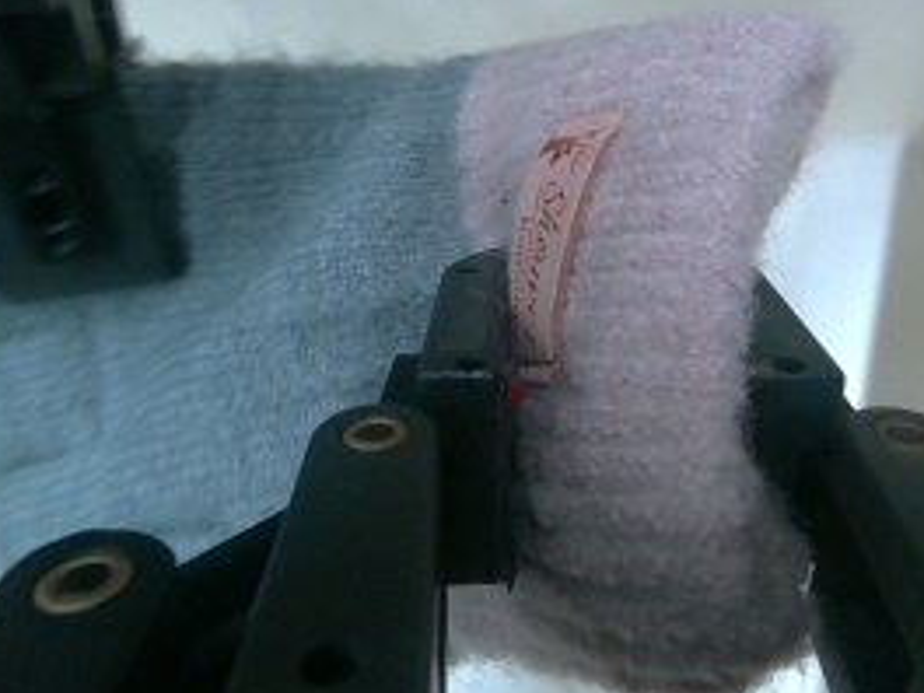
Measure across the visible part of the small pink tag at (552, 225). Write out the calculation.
Actual size ~ 3.2 cm
Endpoints: (519, 359), (580, 118)
Size in the image = sqrt((580 - 519)**2 + (359 - 118)**2) = 249 px
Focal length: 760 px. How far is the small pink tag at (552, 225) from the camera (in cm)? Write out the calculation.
Depth = focal length * actual size / size in the image = 760 * 3.2 / 249 = 9.8 cm
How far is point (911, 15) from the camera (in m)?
0.208
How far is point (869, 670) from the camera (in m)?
0.063
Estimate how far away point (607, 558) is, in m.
0.080
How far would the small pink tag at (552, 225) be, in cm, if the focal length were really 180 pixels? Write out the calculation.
Depth = focal length * actual size / size in the image = 180 * 3.2 / 249 = 2.3 cm
